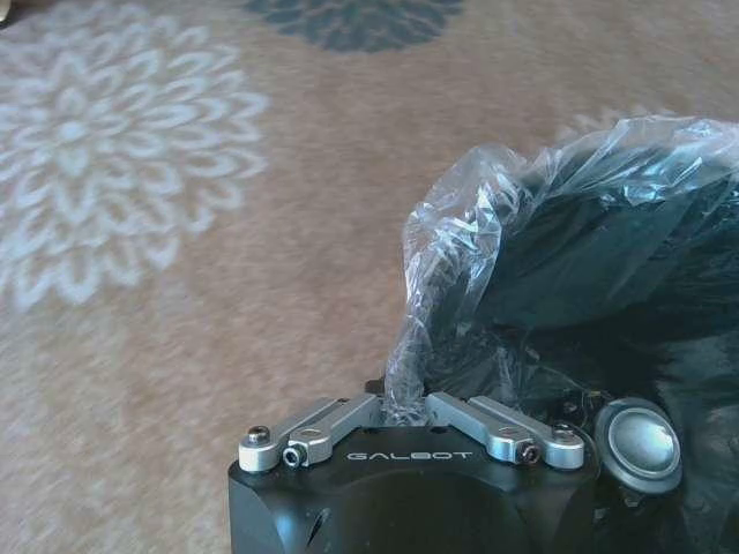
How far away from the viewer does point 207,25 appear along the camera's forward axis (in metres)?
0.619

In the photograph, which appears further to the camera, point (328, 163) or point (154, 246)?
point (328, 163)

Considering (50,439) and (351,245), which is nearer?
(50,439)

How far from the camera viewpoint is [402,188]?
54.4 cm

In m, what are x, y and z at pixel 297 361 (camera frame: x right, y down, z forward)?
(-0.073, 0.077, 0.448)

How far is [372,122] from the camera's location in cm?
58.0

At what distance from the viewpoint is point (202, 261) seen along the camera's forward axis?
0.480 m

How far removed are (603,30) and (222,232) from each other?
0.657 m

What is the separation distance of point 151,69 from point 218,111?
4.37 inches

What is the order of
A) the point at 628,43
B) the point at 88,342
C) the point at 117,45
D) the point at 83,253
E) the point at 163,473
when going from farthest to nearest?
the point at 628,43 → the point at 117,45 → the point at 83,253 → the point at 88,342 → the point at 163,473

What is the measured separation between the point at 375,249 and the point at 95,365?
300mm

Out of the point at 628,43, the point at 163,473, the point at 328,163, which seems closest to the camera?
the point at 163,473

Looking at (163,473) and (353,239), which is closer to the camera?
(163,473)

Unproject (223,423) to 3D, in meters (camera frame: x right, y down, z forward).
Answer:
(-0.137, 0.128, 0.418)

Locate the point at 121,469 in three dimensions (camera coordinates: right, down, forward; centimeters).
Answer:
(-21.8, 16.2, 39.4)

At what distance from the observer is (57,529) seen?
37.1 cm

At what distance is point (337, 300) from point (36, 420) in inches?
11.55

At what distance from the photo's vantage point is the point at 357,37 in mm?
640

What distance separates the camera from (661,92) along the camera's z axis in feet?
2.161

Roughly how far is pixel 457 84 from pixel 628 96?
252mm

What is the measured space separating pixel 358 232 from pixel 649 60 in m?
0.546

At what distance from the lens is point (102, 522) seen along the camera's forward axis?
0.377 meters

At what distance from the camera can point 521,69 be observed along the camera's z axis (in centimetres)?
64.8
